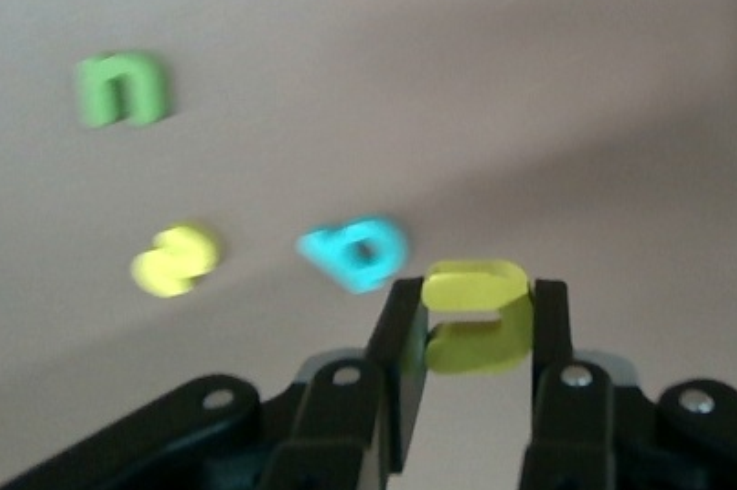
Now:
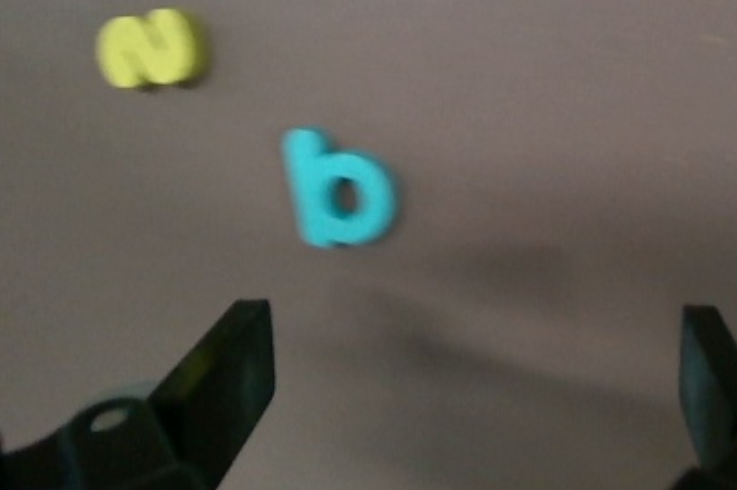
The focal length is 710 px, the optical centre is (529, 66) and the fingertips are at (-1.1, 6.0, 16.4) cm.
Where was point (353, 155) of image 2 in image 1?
[349, 225]
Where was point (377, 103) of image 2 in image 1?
[340, 184]
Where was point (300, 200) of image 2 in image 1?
[338, 271]
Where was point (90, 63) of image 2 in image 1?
[144, 295]
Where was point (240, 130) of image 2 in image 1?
[270, 262]
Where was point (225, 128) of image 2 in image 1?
[260, 267]
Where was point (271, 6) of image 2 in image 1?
[229, 177]
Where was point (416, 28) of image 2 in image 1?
[329, 124]
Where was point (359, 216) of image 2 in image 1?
[382, 255]
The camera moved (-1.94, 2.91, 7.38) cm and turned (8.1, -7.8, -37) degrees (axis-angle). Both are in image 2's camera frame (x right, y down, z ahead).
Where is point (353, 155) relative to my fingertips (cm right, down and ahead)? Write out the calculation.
Match in image 1: (349, 225)
Lens distortion: small
With the camera's turn undone = (349, 225) rotated by (-8.1, 7.8, 37) degrees = (349, 208)
Shift in y = 208 − 155 = 53 px
Pixels from centre = 208 − 66 = 142 px
Depth = (focal length × move down − pixels from centre × move ahead) / shift = (710 × 2.91 − 142 × 7.38) / 53 = (2066.1 − 1047.96) / 53 = 1018.14 / 53 = 19.2 cm
Right of the camera = (x − centre x) × depth / focal length = (353 − 529) × 19.2 / 710 = -4.8 cm
Down from the camera = (y − centre y) × depth / focal length = (155 − 66) × 19.2 / 710 = 2.4 cm
From the fingertips = (right, down, depth) − fingertips = (-4.8, 2.4, 19.2) − (-1.1, 6.0, 16.4) = (-3.7, -3.6, 2.8) cm
Is that point where the fingertips would close? no
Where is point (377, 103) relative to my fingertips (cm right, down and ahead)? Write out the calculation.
Match in image 1: (340, 184)
Lens distortion: small
With the camera's turn undone = (340, 184) rotated by (-8.1, 7.8, 37) degrees = (368, 170)
Shift in y = 170 − 103 = 67 px
Pixels from centre = 170 − 66 = 104 px
Depth = (focal length × move down − pixels from centre × move ahead) / shift = (710 × 2.91 − 104 × 7.38) / 67 = (2066.1 − 767.52) / 67 = 1298.58 / 67 = 19.4 cm
Right of the camera = (x − centre x) × depth / focal length = (377 − 529) × 19.4 / 710 = -4.2 cm
Down from the camera = (y − centre y) × depth / focal length = (103 − 66) × 19.4 / 710 = 1.0 cm
From the fingertips = (right, down, depth) − fingertips = (-4.2, 1.0, 19.4) − (-1.1, 6.0, 16.4) = (-3.1, -5.0, 3.0) cm
Is that point where the fingertips would close? no
